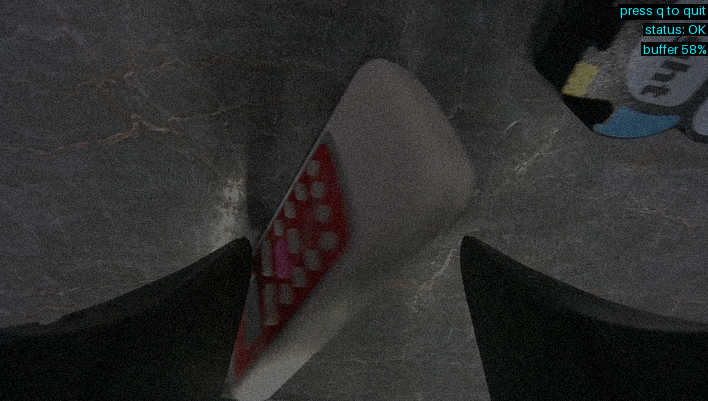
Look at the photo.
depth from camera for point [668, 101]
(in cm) 9.8
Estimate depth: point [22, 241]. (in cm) 15.5
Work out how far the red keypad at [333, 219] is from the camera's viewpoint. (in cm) 10.9
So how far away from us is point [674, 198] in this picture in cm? 14.7
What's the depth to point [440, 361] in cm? 23.8
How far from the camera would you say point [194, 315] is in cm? 9.7
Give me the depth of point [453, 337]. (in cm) 21.8
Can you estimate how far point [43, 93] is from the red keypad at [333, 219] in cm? 9.9
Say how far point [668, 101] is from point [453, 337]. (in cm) 16.5
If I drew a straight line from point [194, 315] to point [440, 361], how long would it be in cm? 18.7
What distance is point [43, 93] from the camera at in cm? 11.2
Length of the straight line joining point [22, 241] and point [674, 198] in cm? 27.6
